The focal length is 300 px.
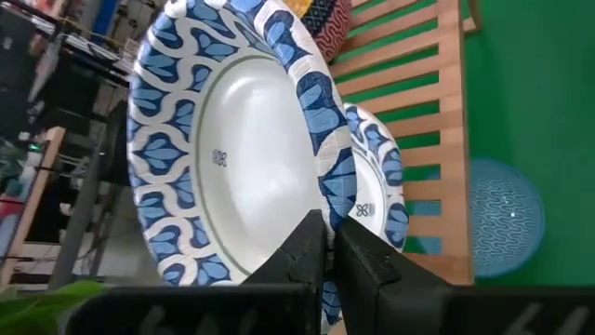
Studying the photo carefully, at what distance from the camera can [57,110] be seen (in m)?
2.675

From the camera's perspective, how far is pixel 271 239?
15.8cm

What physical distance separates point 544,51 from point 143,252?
9.090ft

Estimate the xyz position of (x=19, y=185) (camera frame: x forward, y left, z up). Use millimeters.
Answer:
(2163, 2039, -115)

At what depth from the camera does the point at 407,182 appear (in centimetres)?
23.7

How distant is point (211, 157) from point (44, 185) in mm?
2652

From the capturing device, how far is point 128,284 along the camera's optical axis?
2482 mm

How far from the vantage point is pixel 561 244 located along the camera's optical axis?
0.298m

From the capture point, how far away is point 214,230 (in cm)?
17.8

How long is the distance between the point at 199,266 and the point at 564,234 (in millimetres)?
347

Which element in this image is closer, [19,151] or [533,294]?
[533,294]

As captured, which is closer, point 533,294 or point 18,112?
point 533,294

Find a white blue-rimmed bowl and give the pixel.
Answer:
(377,181)

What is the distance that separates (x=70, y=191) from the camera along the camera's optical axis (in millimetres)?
2378

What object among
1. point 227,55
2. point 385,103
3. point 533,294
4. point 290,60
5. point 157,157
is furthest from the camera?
point 385,103

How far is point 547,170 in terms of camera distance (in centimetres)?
32.2

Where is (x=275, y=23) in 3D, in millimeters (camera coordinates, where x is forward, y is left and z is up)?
(100, 8, 49)

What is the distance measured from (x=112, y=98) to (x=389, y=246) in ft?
12.795
